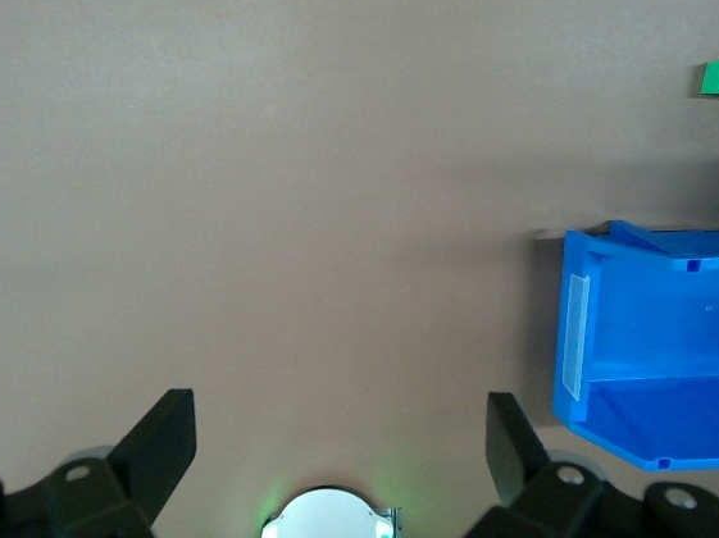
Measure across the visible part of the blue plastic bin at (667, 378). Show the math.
Real size: about 25.9 cm
Opposite edges: (666, 232), (666, 468)
Size in the image = 468 - 232 = 236 px
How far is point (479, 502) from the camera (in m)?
0.715
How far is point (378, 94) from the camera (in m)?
0.569
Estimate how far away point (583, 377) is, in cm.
58.1
